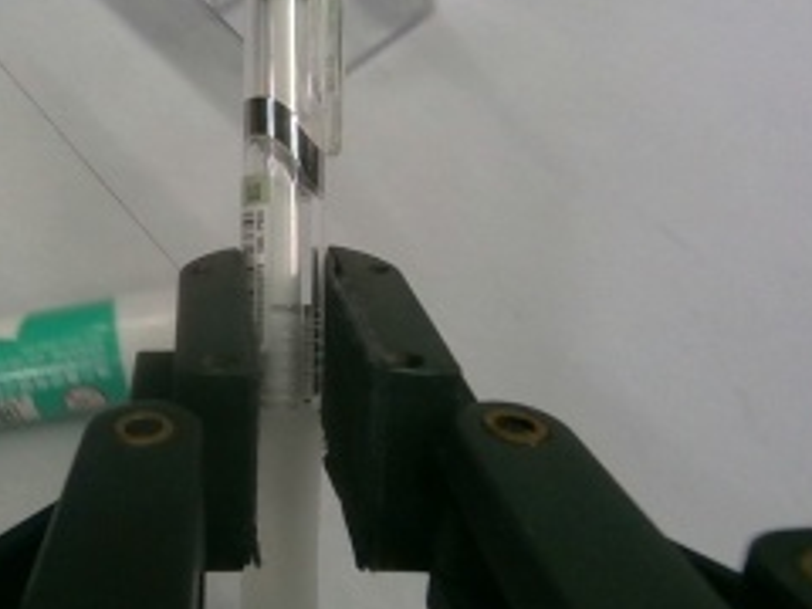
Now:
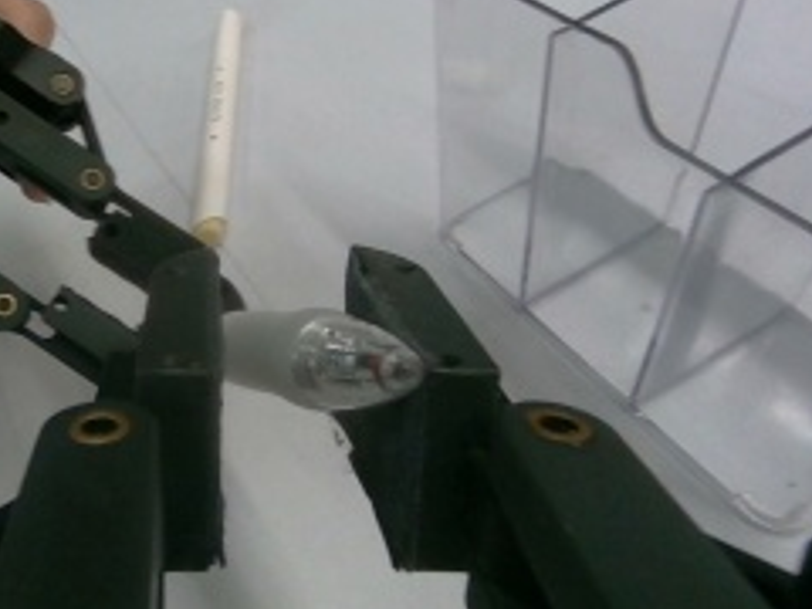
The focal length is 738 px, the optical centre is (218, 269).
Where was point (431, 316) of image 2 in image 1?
on the gripper
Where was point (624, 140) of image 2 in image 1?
out of view
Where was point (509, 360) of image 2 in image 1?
out of view
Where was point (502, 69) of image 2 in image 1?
out of view
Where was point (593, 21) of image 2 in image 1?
out of view
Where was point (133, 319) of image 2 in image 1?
out of view
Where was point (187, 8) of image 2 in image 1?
out of view
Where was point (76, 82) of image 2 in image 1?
out of view
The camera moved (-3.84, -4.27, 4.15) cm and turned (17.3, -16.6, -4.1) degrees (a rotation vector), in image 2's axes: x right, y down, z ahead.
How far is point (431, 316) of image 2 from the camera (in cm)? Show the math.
In image 1: it moves with the camera, so can't triangulate
Estimated depth ≈ 8.7 cm
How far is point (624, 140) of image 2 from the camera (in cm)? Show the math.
In image 1: out of view, so can't triangulate
Estimated depth ≈ 14.7 cm
